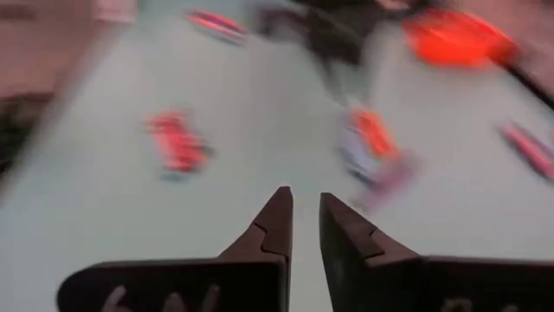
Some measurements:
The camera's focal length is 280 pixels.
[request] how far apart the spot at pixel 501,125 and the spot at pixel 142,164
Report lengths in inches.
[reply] 20.7 in.
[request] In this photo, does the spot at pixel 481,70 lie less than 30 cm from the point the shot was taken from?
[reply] No.
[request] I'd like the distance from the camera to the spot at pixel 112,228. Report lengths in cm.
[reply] 25.0 cm.
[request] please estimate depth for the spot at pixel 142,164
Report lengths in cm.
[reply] 30.1 cm.
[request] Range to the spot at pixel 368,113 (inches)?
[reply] 16.4 in.
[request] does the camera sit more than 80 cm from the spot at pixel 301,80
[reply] No.
